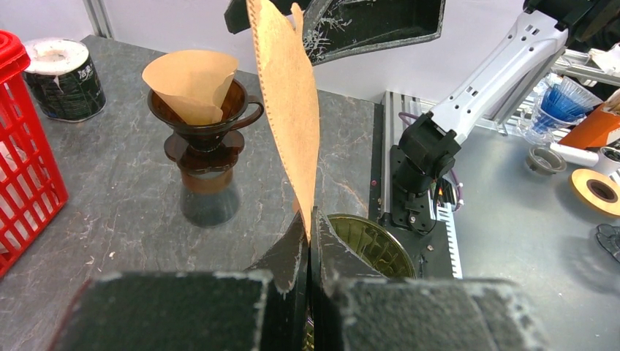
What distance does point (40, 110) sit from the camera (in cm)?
56.2

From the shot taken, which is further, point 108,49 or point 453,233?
point 108,49

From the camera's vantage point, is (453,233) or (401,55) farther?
(401,55)

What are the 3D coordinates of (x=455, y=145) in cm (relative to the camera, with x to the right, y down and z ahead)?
(21.7, -4.7, 48.4)

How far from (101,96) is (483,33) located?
0.776 meters

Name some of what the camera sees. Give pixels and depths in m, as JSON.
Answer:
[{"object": "brown coffee filter", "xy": [286, 95], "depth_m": 0.107}]

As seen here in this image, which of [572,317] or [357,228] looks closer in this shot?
[357,228]

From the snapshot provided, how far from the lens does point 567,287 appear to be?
51.5 cm

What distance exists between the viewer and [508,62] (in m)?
0.434

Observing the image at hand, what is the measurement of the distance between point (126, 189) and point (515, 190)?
28.56 inches

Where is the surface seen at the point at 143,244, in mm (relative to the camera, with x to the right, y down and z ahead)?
(-241, 97, 442)

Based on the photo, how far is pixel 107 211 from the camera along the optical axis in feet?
1.523

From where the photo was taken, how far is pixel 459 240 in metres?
0.538

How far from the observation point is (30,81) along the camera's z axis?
49.5 centimetres

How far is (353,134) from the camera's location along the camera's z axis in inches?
26.62

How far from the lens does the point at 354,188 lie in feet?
1.902

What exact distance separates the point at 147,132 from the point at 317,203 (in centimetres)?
34.0

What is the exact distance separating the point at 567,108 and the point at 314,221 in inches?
32.57
